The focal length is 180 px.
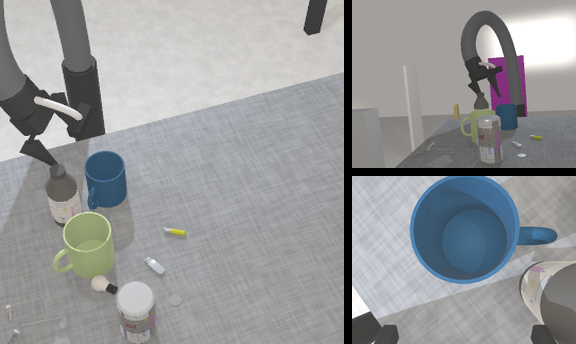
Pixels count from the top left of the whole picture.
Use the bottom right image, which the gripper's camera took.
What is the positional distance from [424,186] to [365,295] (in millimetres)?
167

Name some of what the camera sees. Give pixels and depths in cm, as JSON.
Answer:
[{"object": "bottle", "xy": [569, 299], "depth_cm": 9.9}, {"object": "mug", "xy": [469, 229], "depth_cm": 22.0}]

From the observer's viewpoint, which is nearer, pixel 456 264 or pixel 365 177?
pixel 456 264

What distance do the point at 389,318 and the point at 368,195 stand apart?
171mm

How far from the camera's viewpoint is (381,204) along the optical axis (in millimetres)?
241

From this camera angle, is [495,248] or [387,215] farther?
[387,215]

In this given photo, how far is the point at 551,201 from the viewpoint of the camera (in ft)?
0.693

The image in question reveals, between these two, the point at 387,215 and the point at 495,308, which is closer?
the point at 495,308

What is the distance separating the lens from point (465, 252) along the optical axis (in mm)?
221

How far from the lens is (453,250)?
0.731ft

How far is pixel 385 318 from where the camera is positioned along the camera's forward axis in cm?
24.0

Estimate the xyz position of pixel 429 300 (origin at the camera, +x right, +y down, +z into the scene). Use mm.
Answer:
(-44, 52, 231)

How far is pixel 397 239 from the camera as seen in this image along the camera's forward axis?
238 mm

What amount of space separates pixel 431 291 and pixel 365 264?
101 mm

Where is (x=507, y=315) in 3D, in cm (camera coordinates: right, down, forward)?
(5.2, 6.7, 21.7)

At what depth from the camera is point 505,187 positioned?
219 millimetres

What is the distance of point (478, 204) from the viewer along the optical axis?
0.198m

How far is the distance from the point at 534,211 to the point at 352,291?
135.5cm
